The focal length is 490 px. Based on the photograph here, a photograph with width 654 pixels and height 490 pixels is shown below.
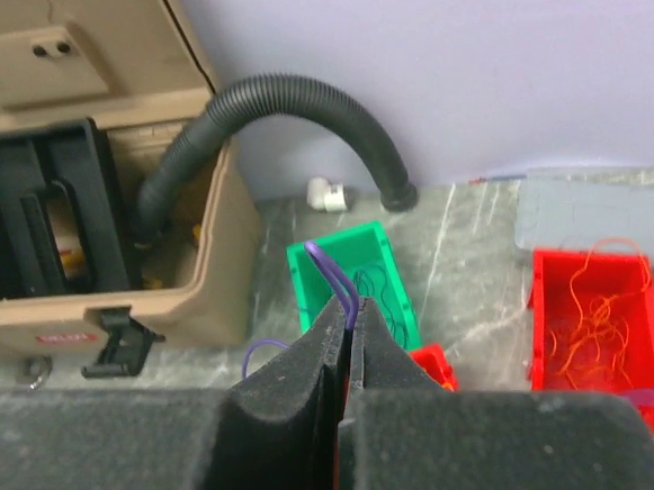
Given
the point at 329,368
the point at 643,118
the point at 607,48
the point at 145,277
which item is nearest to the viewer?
the point at 329,368

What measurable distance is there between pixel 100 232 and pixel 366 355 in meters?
0.626

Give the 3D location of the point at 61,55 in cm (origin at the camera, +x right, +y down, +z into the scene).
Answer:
(-28.9, -20.8, 55.9)

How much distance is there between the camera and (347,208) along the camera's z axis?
0.716 meters

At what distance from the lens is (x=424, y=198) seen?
2.283 feet

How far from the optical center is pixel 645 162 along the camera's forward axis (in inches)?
25.28

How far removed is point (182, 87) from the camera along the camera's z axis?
0.606 m

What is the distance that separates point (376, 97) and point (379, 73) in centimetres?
3.6

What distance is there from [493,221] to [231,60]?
0.390 m

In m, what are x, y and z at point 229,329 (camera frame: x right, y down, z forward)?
(-0.114, 0.100, 0.589)

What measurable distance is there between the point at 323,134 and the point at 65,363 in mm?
462

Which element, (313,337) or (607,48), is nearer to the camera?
(313,337)

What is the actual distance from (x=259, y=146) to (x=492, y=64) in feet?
1.055

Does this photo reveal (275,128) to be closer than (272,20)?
No

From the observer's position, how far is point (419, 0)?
19.23 inches

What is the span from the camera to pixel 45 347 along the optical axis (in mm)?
655

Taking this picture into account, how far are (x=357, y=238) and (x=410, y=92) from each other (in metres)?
0.190

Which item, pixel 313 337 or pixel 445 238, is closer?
pixel 313 337

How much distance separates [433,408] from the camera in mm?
32

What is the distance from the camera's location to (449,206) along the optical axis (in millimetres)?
680

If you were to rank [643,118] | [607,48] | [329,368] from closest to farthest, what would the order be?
1. [329,368]
2. [607,48]
3. [643,118]

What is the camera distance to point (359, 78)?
578 millimetres

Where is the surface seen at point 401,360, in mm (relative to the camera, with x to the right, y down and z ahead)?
(14, 22, 91)
